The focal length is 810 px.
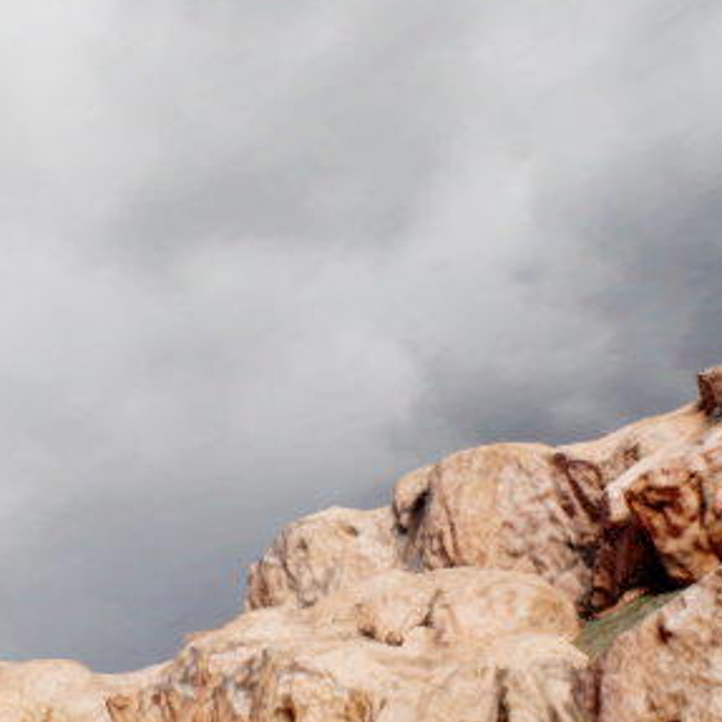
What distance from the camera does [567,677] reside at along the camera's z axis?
22096 millimetres

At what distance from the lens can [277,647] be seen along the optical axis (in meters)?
68.8

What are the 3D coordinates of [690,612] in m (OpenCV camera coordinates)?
(7.93, 6.25, 18.92)

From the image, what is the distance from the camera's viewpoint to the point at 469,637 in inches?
2975

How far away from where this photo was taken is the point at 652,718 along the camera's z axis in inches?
720

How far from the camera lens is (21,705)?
165 ft

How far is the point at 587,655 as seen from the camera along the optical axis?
221 ft

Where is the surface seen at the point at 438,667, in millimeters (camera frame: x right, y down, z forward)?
(6954, 28147, 68969)

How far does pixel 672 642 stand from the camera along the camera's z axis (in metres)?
18.8

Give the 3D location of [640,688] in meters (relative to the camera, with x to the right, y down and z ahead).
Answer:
(6.84, 8.18, 18.91)

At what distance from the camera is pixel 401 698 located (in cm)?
2313

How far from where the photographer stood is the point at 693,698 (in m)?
17.6
